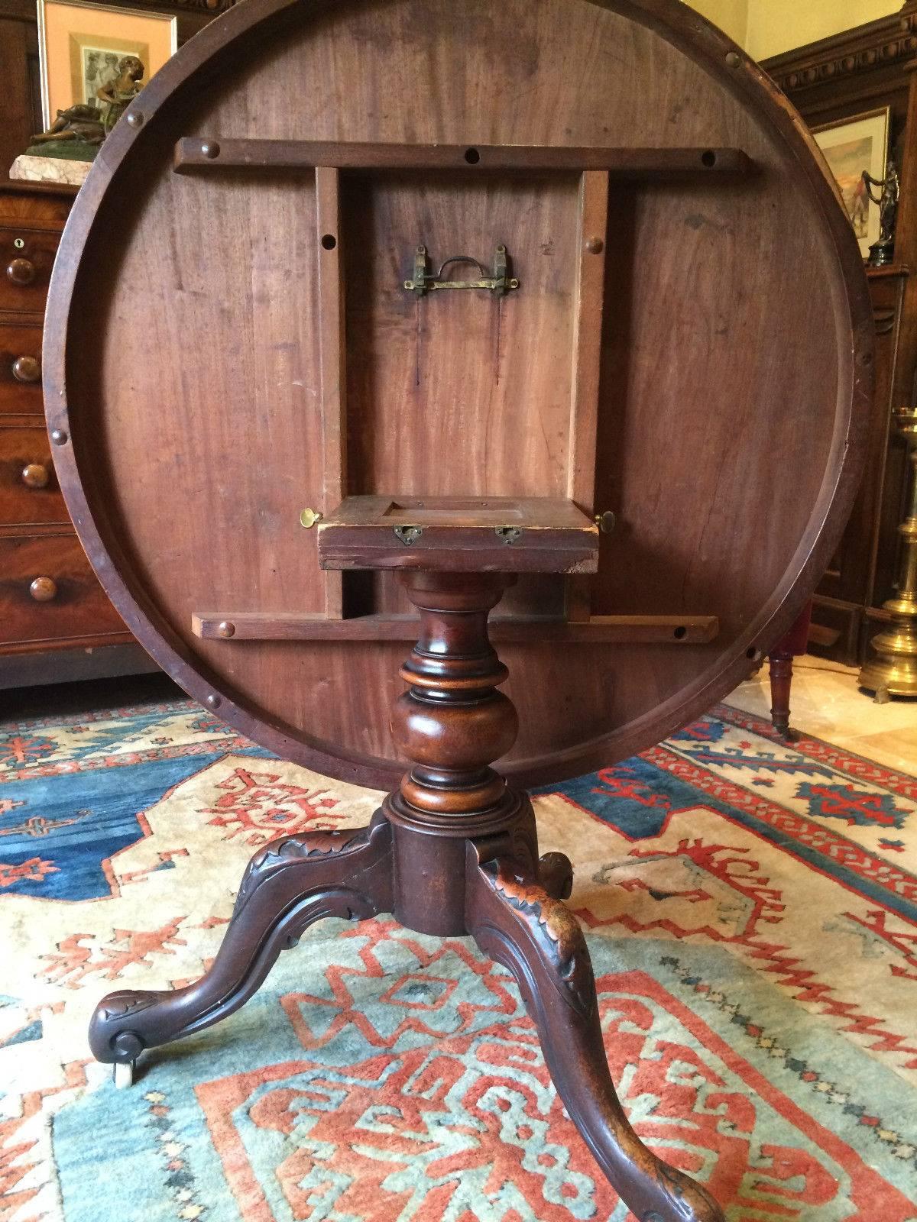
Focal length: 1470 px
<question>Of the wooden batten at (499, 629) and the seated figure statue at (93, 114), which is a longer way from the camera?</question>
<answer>The seated figure statue</answer>
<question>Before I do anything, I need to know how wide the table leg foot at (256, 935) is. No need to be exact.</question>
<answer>0.1 m</answer>
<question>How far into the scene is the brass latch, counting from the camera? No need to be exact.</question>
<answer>1.8 m</answer>
